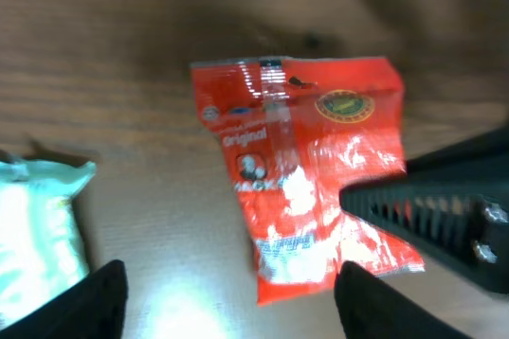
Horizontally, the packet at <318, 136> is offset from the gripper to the right.
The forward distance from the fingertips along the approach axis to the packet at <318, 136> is 7.9 centimetres.
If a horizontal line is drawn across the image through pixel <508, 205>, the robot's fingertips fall below it.
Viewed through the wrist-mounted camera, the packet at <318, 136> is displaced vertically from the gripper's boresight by 1.7 centimetres up.
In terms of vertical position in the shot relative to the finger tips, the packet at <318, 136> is further up.
